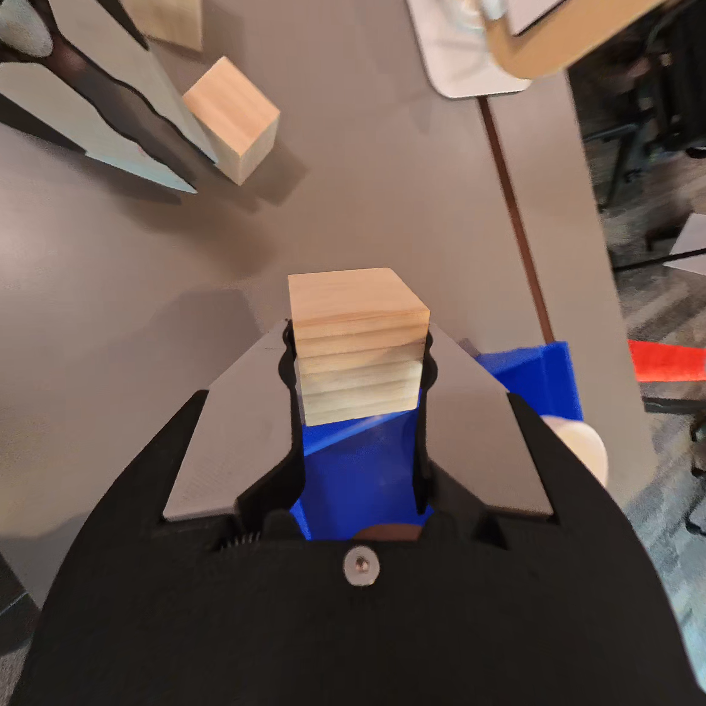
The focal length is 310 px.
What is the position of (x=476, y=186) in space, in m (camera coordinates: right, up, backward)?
(0.153, 0.206, -0.382)

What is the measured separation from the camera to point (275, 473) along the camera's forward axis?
0.225 feet

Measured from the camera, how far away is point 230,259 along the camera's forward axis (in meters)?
0.28

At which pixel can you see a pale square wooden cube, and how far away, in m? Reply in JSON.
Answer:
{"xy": [356, 343], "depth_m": 0.117}

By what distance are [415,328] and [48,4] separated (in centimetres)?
24.6

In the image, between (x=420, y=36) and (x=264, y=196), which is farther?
(x=420, y=36)

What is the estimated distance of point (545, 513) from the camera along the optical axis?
6.1cm

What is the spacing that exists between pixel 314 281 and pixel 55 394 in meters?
0.24

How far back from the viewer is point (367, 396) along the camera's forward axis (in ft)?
0.43

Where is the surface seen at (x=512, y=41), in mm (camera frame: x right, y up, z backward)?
(132, 258, -255)

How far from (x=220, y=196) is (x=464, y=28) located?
35.9 cm

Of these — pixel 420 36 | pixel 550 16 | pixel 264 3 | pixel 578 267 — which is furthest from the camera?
pixel 578 267

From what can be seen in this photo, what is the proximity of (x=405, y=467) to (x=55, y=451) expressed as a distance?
0.31 meters

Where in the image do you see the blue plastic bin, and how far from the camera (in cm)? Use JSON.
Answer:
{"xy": [551, 376], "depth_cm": 31.7}

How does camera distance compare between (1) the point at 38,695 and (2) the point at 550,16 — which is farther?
(2) the point at 550,16

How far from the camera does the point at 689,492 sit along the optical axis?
6.523 ft

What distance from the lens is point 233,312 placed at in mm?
286

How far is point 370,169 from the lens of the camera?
331 mm

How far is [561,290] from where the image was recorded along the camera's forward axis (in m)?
0.44
